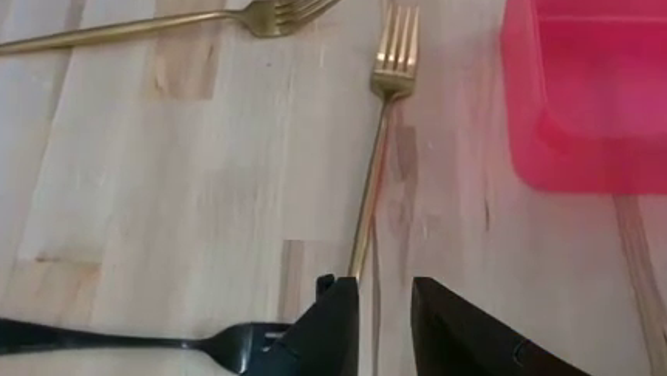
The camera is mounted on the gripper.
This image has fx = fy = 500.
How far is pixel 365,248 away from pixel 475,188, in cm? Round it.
6 centimetres
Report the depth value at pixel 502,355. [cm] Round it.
About 7 centimetres.
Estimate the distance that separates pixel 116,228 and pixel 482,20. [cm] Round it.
Roughly 23 centimetres in a straight line.
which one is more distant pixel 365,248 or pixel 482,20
Pixel 482,20 is the more distant one.
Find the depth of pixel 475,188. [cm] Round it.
It's about 25 centimetres away.
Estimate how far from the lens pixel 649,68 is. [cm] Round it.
The camera is 28 centimetres from pixel 649,68.
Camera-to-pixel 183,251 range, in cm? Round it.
25 centimetres.
